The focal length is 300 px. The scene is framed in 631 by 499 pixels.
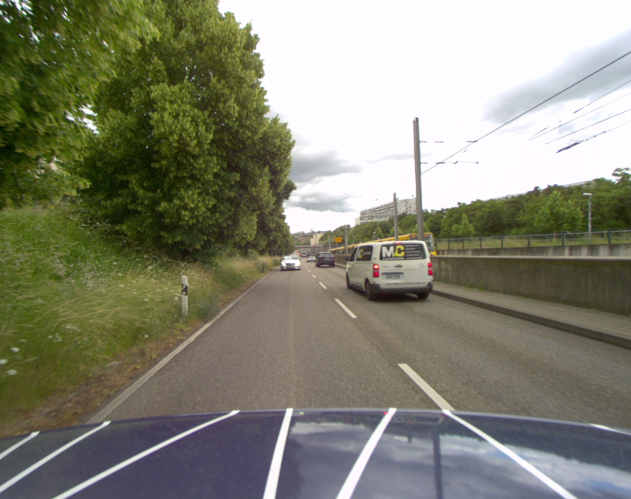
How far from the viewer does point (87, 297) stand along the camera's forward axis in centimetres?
567

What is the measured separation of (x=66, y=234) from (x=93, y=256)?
920 millimetres

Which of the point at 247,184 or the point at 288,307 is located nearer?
the point at 288,307

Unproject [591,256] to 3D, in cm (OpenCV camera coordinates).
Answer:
(1441, 37, 1743)

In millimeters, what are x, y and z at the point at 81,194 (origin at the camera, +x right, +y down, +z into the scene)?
(-3423, -798, 4161)

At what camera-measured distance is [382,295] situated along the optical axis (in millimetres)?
8171

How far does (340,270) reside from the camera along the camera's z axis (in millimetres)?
28210

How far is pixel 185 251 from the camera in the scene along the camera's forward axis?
1395 cm

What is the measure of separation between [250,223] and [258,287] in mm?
3300

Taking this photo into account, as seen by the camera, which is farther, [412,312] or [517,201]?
[517,201]

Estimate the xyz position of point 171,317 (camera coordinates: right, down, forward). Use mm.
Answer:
(-3464, 1618, 6941)

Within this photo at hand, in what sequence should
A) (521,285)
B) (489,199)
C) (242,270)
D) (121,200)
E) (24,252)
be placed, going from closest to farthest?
(24,252) < (521,285) < (121,200) < (242,270) < (489,199)

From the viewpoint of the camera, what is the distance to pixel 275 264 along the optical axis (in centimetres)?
4162

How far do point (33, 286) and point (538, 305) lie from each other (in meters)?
10.7

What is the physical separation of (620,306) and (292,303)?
753 centimetres

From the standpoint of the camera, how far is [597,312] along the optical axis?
653 cm

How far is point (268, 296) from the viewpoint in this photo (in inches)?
464

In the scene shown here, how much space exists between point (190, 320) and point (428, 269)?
6.05 metres

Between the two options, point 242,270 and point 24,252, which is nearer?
point 24,252

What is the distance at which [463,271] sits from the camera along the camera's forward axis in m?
11.0

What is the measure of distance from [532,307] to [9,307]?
10.4 m

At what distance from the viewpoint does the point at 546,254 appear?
66.0 ft

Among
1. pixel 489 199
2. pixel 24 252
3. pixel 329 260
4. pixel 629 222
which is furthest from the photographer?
pixel 489 199
